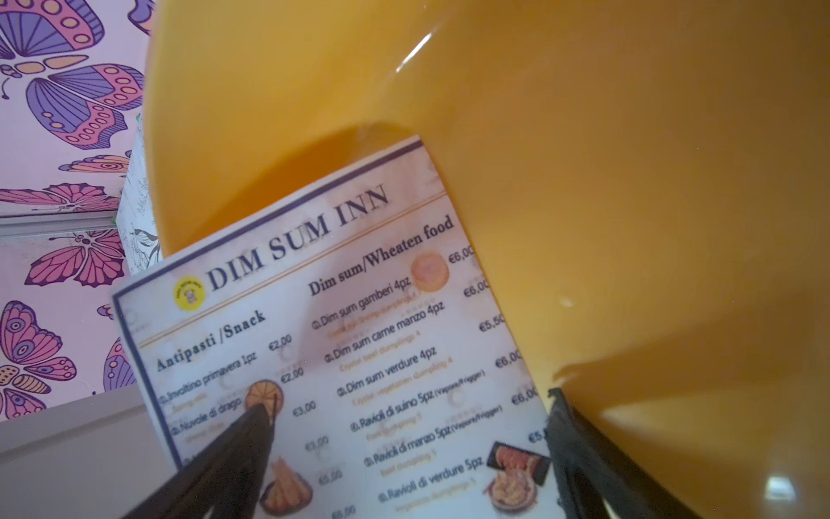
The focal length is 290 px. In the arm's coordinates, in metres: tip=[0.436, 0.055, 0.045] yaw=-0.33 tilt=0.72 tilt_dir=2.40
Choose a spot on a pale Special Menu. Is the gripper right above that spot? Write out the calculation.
Pale Special Menu: at (327, 312)
Going straight down, the gripper lands at: (425, 405)
Offset right in the image ≈ -0.037 m
Offset up in the image ≈ 0.027 m
Image right, in the arm's axes = (cos(yaw), sin(yaw)) = (cos(-0.33), sin(-0.33)) = (0.946, -0.324)
Image up, in the arm's axes = (-sin(yaw), cos(yaw)) = (0.324, 0.946)
Move = offset right * image right + offset up * image up = -0.037 * (0.946, -0.324) + 0.027 * (0.324, 0.946) = (-0.026, 0.038) m
Target = tip + move = (0.436, 0.055) + (-0.026, 0.038) = (0.410, 0.093) m
Length of the move = sqrt((-0.026)^2 + 0.038^2) = 0.046 m
Lined up (within 0.02 m)? 0.046 >= 0.02, so no
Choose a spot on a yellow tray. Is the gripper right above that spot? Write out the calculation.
Yellow tray: at (620, 128)
Going straight down, the gripper lands at: (425, 405)
Offset right in the image ≈ 0.044 m
Offset up in the image ≈ 0.084 m
Image right, in the arm's axes = (cos(yaw), sin(yaw)) = (cos(-0.33), sin(-0.33)) = (0.946, -0.324)
Image up, in the arm's axes = (-sin(yaw), cos(yaw)) = (0.324, 0.946)
Move = offset right * image right + offset up * image up = 0.044 * (0.946, -0.324) + 0.084 * (0.324, 0.946) = (0.069, 0.065) m
Target = tip + move = (0.436, 0.055) + (0.069, 0.065) = (0.505, 0.120) m
Length of the move = sqrt(0.069^2 + 0.065^2) = 0.095 m
Lined up (within 0.02 m)? 0.095 >= 0.02, so no
